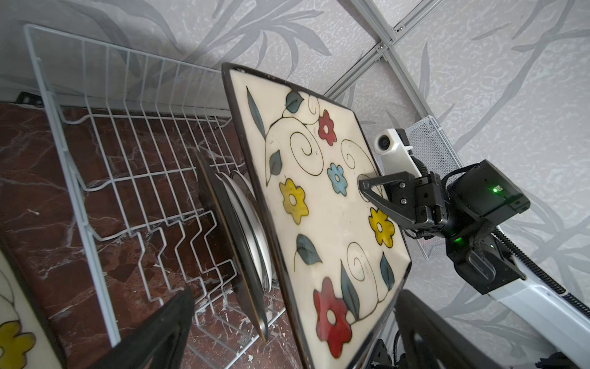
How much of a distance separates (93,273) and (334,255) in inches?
9.26

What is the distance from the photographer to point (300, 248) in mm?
145

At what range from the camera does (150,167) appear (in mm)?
385

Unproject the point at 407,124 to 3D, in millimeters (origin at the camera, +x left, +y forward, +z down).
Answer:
(-373, 682, -182)

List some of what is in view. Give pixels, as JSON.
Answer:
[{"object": "white wire dish rack", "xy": [127, 144]}]

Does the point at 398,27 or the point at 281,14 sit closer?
the point at 281,14

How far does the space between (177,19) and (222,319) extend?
48.8cm

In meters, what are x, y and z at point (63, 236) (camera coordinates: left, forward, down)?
(0.310, 0.277, 0.066)

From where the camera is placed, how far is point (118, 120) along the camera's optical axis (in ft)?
1.254

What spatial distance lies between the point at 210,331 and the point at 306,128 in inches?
13.76

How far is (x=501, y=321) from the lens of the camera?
61.1 cm

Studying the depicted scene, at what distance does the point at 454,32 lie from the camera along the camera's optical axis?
57.7 cm

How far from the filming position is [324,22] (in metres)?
0.501

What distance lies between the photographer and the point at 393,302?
198 mm

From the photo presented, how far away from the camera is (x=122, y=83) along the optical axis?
1.280 feet

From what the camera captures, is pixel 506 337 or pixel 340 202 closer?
pixel 340 202

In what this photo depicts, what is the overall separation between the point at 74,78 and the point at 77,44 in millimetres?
63

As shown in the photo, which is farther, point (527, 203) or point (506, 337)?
point (506, 337)
